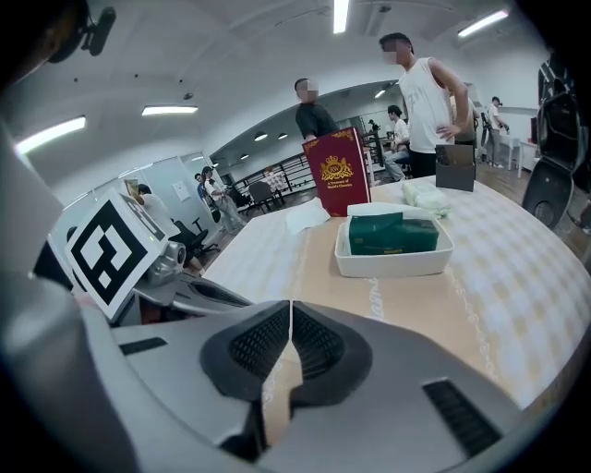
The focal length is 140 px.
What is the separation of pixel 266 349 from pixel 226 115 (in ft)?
15.158

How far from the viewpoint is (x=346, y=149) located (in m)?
0.333

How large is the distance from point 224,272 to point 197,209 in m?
3.519

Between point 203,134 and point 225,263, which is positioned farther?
point 203,134

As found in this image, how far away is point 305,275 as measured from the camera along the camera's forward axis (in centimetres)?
31.7

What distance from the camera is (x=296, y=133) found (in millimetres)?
3808

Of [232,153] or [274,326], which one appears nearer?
[274,326]

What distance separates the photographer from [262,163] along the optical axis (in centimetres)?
453.5

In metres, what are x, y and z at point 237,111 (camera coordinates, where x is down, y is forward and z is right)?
(-3.177, 2.766, -1.452)

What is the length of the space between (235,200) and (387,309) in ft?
13.637

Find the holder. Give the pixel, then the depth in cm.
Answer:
[396,262], 20.5 cm

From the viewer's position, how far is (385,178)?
2.458m

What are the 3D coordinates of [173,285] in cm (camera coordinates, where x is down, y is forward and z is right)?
(4.5, 9.6, -10.6)

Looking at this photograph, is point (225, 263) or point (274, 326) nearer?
point (274, 326)

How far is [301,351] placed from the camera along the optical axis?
0.283 feet

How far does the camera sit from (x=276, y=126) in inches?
145.73

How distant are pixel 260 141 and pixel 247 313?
519.7 cm

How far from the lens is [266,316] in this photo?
0.079 m
